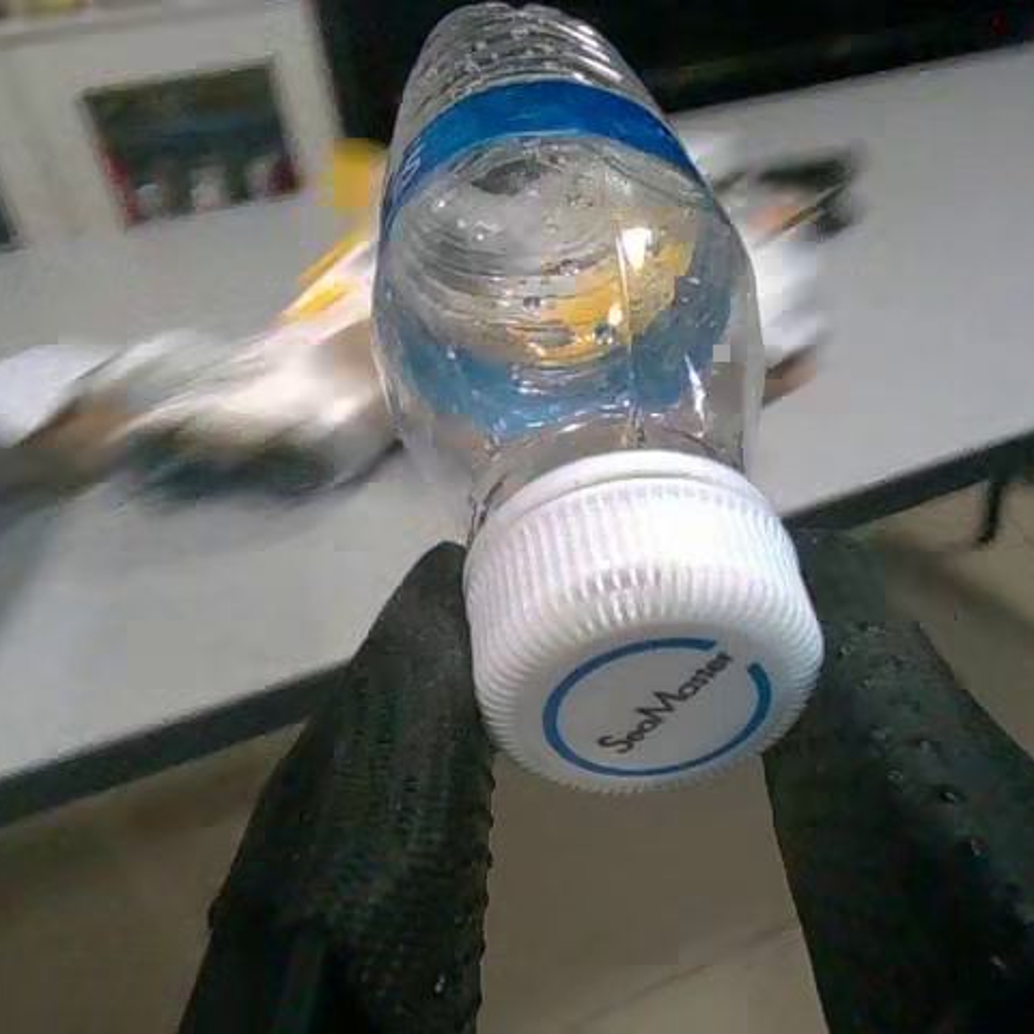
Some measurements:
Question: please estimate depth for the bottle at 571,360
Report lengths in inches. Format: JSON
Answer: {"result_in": 3.8}

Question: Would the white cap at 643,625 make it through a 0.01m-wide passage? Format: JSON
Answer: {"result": false}

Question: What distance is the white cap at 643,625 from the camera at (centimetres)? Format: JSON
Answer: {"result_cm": 6.5}

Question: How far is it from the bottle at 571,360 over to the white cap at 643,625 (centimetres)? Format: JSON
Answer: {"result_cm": 4.0}

